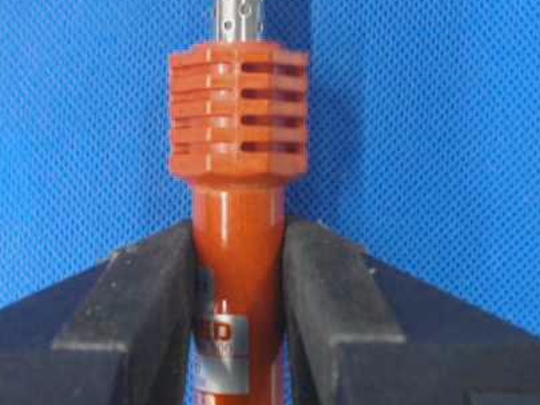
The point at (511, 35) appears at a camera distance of 156 mm.
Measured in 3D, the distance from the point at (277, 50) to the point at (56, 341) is 75 mm.
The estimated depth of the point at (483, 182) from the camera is 158 mm.
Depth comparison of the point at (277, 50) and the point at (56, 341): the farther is the point at (277, 50).
